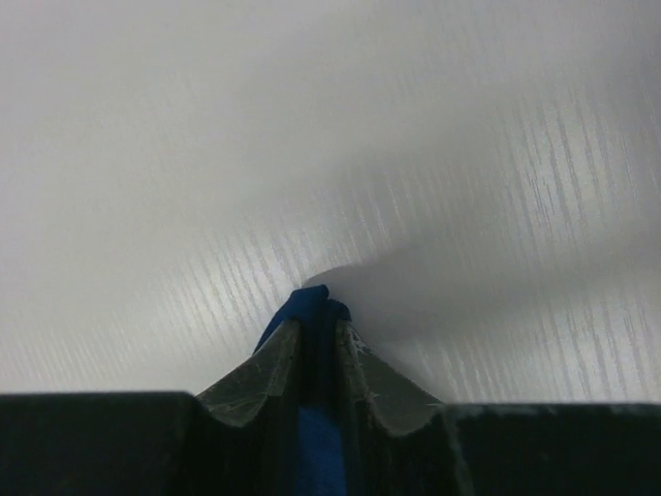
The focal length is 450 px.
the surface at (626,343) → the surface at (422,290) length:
6.1 centimeters.
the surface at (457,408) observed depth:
3.3 centimeters.
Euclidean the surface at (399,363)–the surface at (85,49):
15.5 centimeters.
